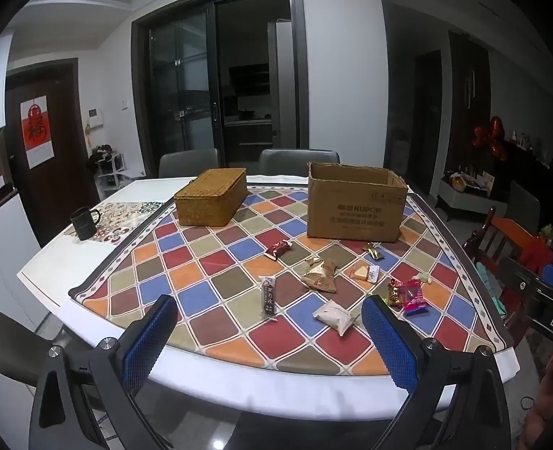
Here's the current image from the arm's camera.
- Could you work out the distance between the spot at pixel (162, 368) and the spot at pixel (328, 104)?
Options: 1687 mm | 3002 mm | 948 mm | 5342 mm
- 1687 mm
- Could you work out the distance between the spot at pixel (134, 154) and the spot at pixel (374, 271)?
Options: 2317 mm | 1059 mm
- 2317 mm
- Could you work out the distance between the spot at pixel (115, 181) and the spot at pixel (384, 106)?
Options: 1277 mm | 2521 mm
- 2521 mm
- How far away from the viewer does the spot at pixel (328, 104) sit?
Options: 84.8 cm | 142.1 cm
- 142.1 cm
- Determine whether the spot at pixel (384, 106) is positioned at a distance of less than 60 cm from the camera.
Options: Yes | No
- No
